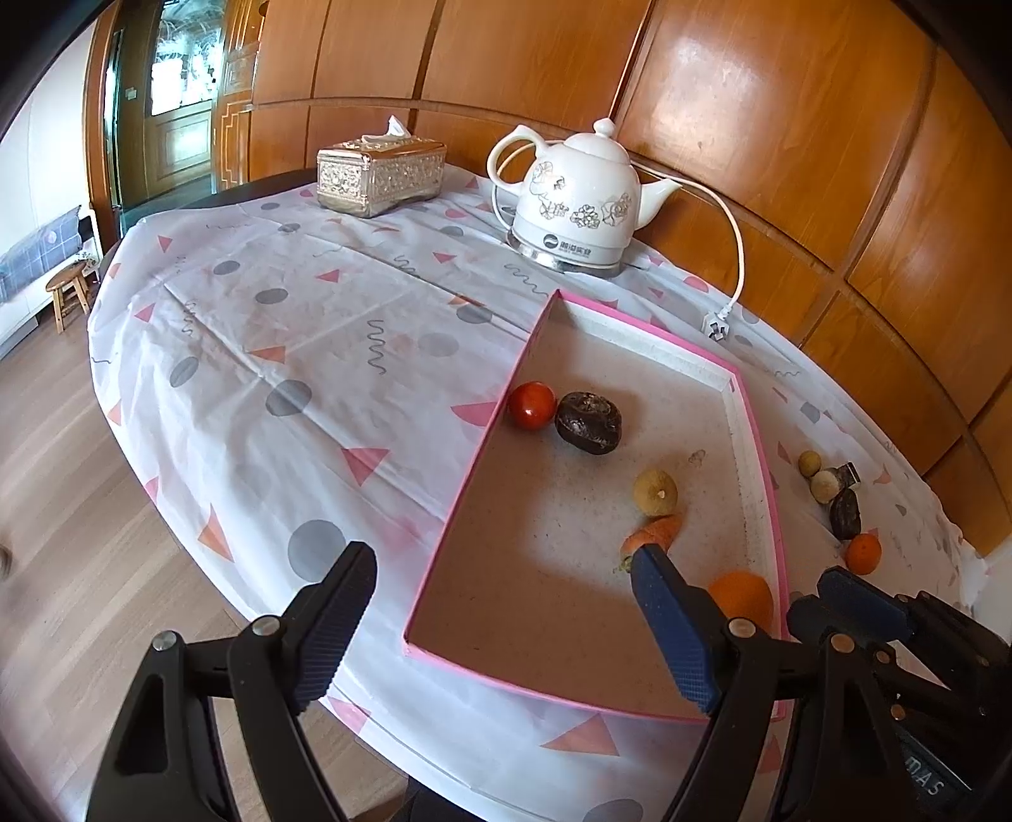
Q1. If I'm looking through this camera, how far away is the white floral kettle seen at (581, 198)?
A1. 35.7 centimetres

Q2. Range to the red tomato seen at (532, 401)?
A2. 22.1 centimetres

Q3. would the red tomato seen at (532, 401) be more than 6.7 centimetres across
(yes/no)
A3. no

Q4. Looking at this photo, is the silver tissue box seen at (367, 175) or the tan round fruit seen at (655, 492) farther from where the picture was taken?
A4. the silver tissue box

